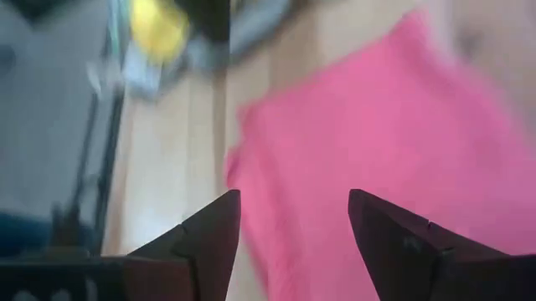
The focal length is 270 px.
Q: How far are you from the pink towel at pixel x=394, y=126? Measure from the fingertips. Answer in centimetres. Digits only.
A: 10.7
